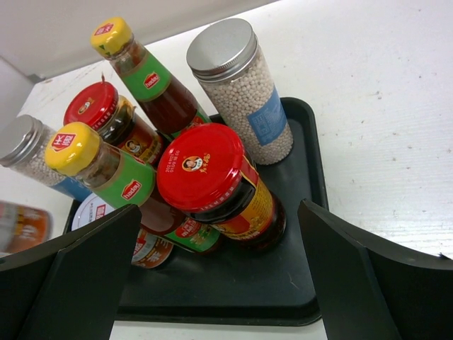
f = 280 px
Query: Where does the sauce bottle seen at (170, 106) sit, left or right, with respect to the gripper?
Result: left
Query: Is the yellow cap seen at (73, 148) on the gripper's line, within 5 cm?
Result: No.
Query: whats the distance gripper tips -> the black tray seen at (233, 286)
Use centimeters.
Result: 15.7
Query: What forward distance along the tool axis separates the fingertips from the red-lidded jar seen at (208, 177) in centimeters?
Result: 3.1
Query: how far is the sauce bottle seen at (170, 106) in front of gripper along the direction its pointing
Use centimeters.
Result: 13.8
Query: side-to-side offset of the red-lidded jar seen at (208, 177) from fingertips
Use centimeters. Use signs: + is right.
Result: -0.7
Query: I want to know how far the yellow cap seen at (73, 148) is from the camera. Use centimeters.
Result: 15.7
